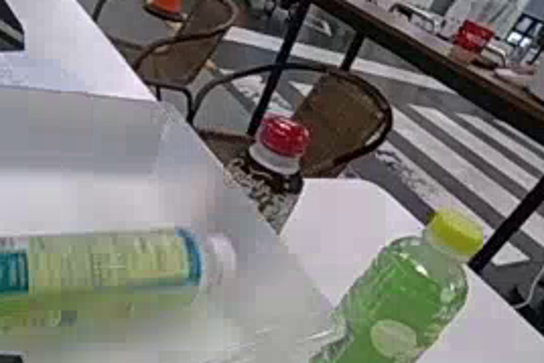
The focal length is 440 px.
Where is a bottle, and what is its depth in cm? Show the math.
Location: (400, 305)
Opposite edges: (363, 276), (436, 337)
Size in the image = √((436 − 363)² + (337 − 276)²) = 95 px
Real size ≈ 5.8 cm
Depth = focal length × real size ÷ size in the image = 440 × 5.8 ÷ 95 = 26.9 cm
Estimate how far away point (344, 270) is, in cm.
46.2
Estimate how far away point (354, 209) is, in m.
0.579
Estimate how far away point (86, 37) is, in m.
0.992
